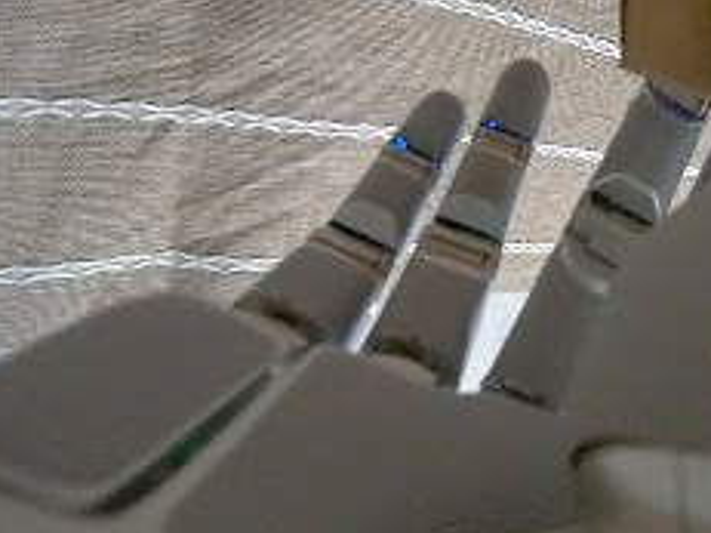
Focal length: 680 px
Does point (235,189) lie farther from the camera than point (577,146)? Nope.
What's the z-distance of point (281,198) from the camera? 59.0cm.
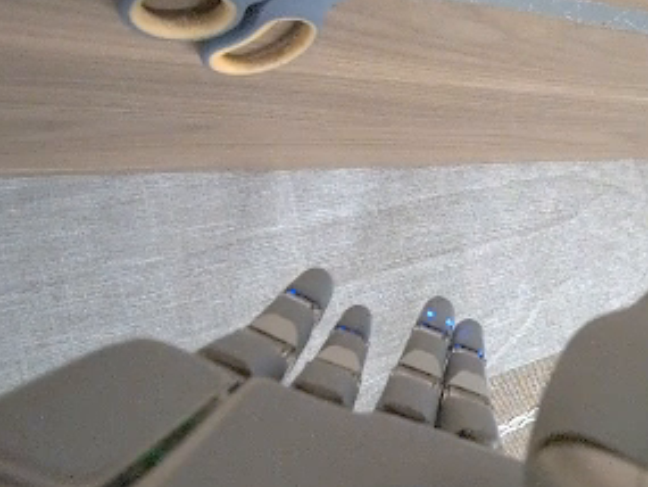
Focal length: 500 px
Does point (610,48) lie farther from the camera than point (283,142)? Nope.
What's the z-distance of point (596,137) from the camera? 53.4cm.
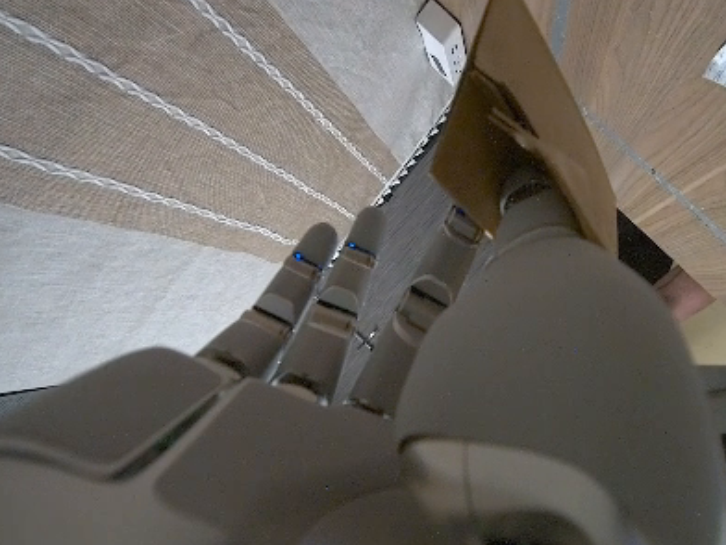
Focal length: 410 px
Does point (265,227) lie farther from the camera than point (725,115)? Yep.
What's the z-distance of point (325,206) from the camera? 83.9cm.
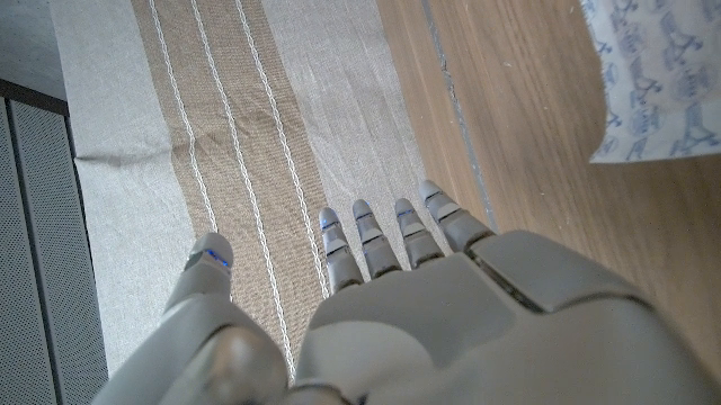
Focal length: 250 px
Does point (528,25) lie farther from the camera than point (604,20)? Yep.
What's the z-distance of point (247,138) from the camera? 57.9cm.
